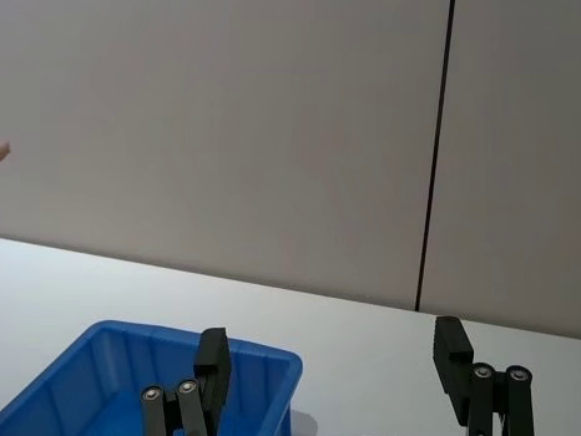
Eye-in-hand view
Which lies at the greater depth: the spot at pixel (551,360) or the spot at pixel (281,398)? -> The spot at pixel (551,360)
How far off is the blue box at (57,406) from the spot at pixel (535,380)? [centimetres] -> Approx. 39.9 cm
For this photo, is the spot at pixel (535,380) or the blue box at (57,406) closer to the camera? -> The blue box at (57,406)
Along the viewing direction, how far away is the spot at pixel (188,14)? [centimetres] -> Approx. 48.9 cm
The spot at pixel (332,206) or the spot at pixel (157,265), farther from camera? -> The spot at pixel (157,265)
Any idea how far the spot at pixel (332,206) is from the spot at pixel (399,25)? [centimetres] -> Approx. 19.3 cm
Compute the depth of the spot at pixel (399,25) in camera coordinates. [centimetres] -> Approx. 42.9 cm
